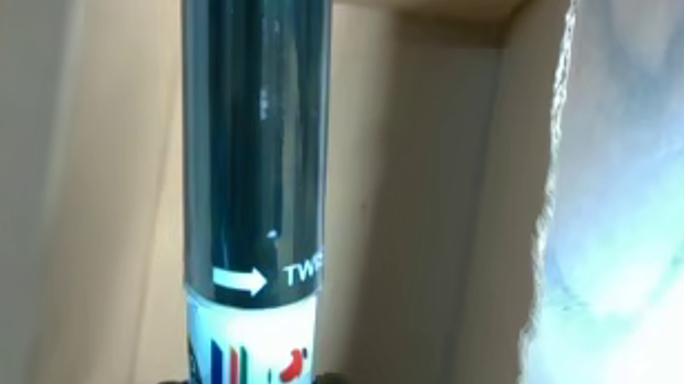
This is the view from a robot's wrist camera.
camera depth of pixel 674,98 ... 296 mm
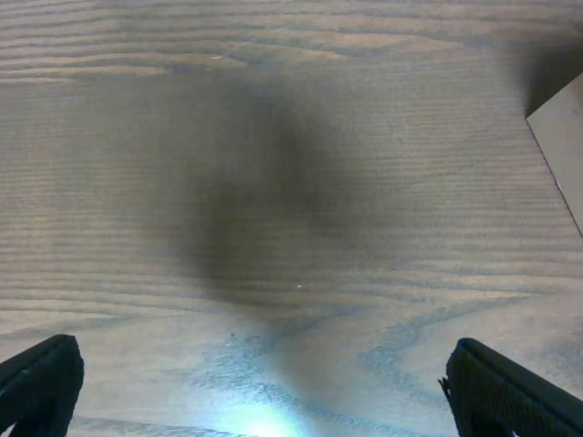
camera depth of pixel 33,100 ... 293 mm
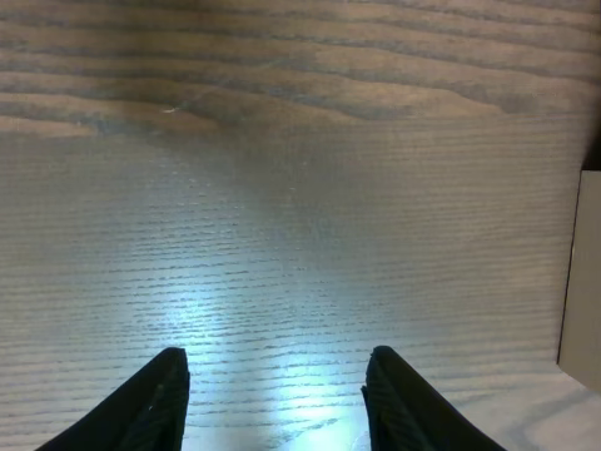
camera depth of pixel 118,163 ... 201 mm
